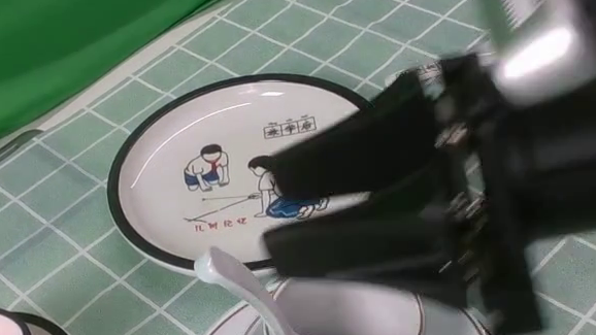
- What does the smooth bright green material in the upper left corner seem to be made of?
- It seems to be made of fabric or a similar flexible sheet.
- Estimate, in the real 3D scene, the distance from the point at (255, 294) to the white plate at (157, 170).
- 0.264m.
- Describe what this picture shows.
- A black gripper reaches over a green tiled-pattern surface holding a dark-rimmed white plate decorated with two children, with a white handle-like object and part of another dish in front and green material in the upper left corner.
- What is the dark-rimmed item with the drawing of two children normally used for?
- It is normally used for serving or holding food.
